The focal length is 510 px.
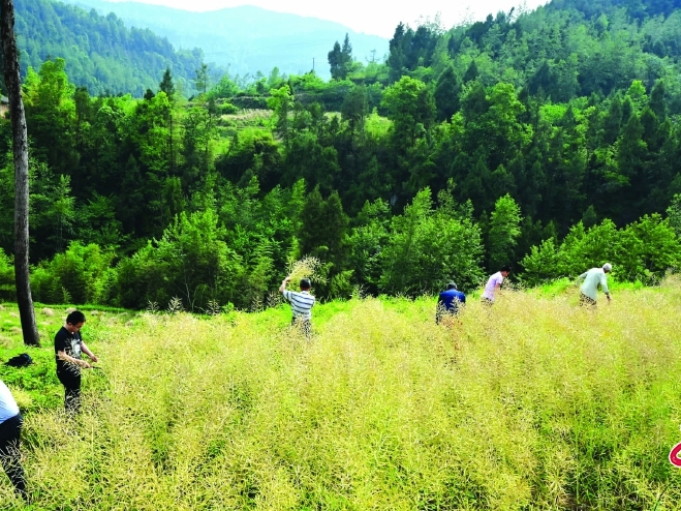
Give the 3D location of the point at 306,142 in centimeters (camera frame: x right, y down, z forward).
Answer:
(-421, -1354, 6058)

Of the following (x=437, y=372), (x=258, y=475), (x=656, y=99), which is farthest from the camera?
(x=656, y=99)

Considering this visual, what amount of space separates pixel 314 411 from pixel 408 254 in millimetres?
37018

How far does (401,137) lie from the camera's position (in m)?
64.7

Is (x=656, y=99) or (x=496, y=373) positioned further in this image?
(x=656, y=99)

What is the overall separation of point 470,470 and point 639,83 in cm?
9146

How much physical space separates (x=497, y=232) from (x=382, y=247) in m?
11.7

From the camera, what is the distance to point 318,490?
4304mm

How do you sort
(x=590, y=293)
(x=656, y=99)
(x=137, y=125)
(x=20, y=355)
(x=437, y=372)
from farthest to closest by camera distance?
(x=656, y=99)
(x=137, y=125)
(x=590, y=293)
(x=20, y=355)
(x=437, y=372)

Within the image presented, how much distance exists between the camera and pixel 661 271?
38.8m

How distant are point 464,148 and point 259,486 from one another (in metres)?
62.7

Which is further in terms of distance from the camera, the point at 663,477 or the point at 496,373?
the point at 496,373

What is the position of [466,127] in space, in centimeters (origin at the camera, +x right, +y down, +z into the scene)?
(1539, -1579, 6434)

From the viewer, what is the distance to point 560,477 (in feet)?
15.9

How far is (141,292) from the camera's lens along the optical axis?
34534 millimetres

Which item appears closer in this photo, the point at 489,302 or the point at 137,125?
the point at 489,302

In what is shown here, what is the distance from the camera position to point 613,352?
721 cm

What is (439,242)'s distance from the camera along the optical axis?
42134 mm

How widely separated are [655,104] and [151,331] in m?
77.6

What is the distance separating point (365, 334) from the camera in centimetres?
895

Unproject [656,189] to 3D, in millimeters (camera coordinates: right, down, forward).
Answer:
(34106, -7137, 58276)

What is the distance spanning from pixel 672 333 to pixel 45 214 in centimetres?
4859

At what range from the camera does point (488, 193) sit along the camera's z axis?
5773 centimetres
